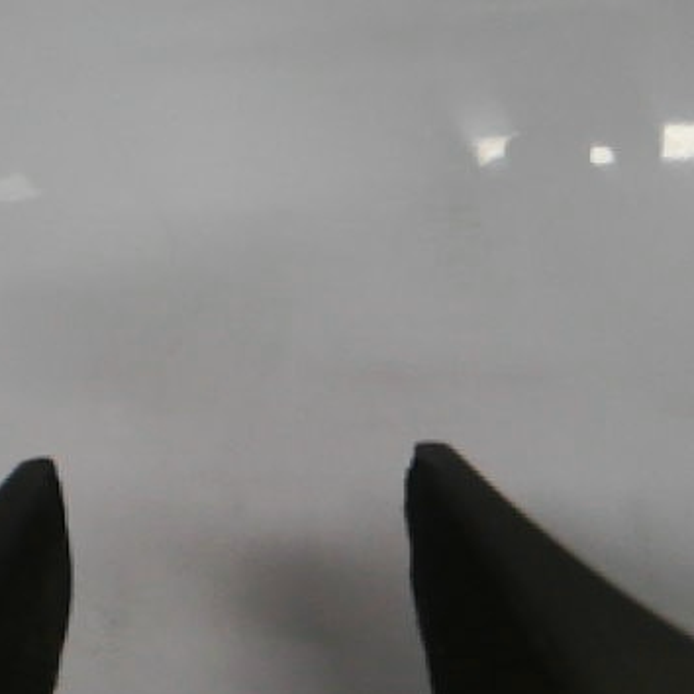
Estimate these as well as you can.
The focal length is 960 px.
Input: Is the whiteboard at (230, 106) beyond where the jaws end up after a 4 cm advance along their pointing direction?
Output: Yes
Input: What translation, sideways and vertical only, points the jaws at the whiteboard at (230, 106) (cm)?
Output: Left 0.1 cm; up 3.5 cm
